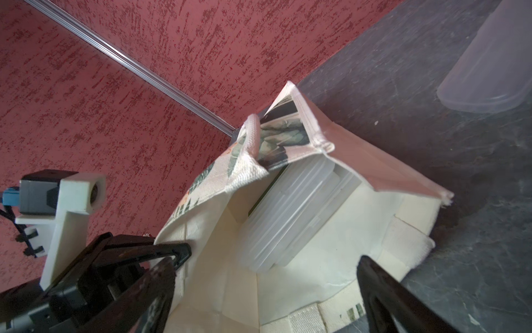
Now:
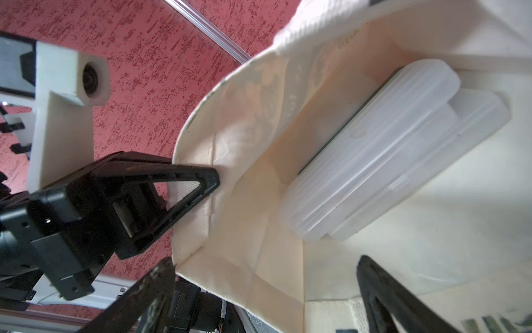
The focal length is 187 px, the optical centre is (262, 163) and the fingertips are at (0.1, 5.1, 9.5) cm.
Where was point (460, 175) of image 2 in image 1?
[346, 211]
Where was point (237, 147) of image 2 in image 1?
[203, 223]
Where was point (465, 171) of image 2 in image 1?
[349, 208]
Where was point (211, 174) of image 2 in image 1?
[184, 248]
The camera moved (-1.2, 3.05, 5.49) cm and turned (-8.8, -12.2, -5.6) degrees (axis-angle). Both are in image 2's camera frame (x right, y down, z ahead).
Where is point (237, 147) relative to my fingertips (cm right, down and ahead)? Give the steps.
Same point in image 1: (203, 223)
Lens distortion: small, but non-square pixels can throw off triangulation
Estimated depth ≈ 15.1 cm
Right of the camera = (x - centre x) · depth / focal length = (237 - 262) · 15.1 / 187 = -2.0 cm
Down from the camera = (y - centre y) · depth / focal length = (147 - 163) · 15.1 / 187 = -1.3 cm
Offset = (right, down, depth) - fingertips = (-2.0, -1.3, 15.1) - (0.1, 5.1, 9.5) = (-2.1, -6.4, 5.6) cm
Would closing now pinch that exact spot? no
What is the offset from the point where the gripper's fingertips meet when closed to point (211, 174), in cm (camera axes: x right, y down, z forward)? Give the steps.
Same point in image 1: (184, 248)
Lens distortion: small, but non-square pixels can throw off triangulation
Estimated depth ≈ 14.9 cm
Right of the camera = (x - centre x) · depth / focal length = (211 - 262) · 14.9 / 187 = -4.1 cm
Down from the camera = (y - centre y) · depth / focal length = (174 - 163) · 14.9 / 187 = 0.9 cm
Offset = (right, down, depth) - fingertips = (-4.1, 0.9, 14.9) - (0.1, 5.1, 9.5) = (-4.2, -4.2, 5.4) cm
Would closing now pinch that exact spot? no
